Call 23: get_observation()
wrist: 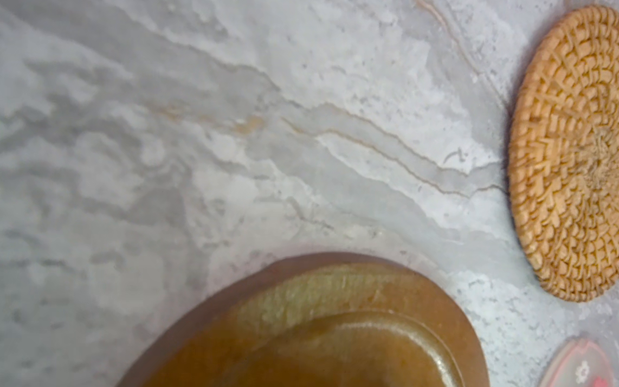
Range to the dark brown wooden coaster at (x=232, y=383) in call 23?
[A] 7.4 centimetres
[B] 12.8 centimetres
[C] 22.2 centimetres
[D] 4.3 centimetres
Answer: A
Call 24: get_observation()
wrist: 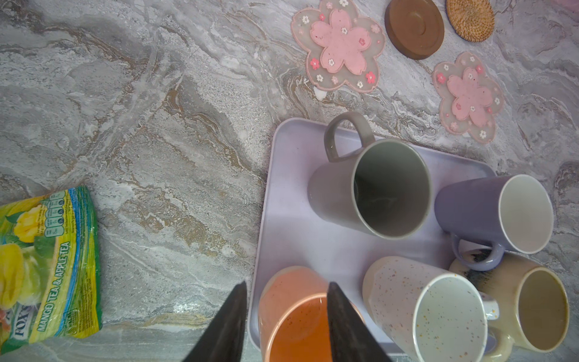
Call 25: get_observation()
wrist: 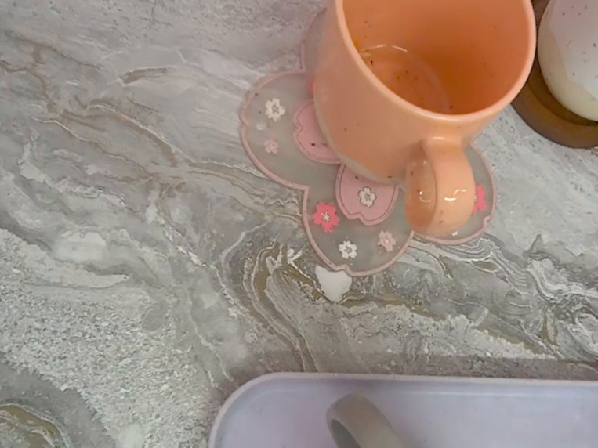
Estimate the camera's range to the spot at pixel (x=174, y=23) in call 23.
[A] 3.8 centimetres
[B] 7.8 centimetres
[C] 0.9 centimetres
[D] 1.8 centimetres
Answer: B
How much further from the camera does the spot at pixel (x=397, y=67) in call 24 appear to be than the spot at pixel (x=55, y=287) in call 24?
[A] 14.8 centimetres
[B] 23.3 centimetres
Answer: A
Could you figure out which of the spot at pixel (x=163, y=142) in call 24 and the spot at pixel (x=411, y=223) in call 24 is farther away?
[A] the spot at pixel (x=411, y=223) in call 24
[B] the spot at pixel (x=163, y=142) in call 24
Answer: B
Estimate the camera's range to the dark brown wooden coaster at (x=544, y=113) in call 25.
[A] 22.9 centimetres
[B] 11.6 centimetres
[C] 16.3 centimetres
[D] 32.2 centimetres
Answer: D
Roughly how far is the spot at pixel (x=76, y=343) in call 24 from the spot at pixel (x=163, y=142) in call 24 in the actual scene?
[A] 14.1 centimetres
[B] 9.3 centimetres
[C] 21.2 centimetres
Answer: C
